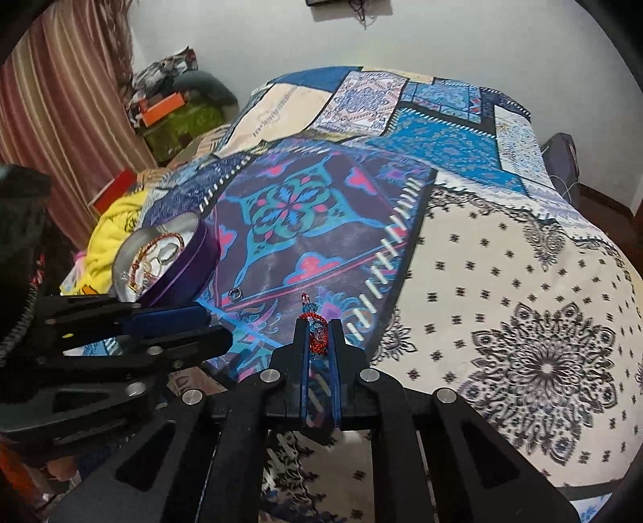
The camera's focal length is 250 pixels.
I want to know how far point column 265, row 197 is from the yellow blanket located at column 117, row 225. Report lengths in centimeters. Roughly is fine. 45 centimeters
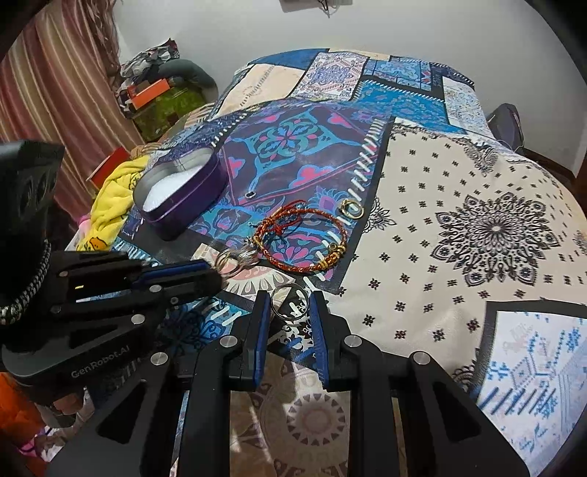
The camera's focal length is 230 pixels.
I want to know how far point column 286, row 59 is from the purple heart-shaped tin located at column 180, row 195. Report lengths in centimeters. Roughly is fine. 67 centimeters
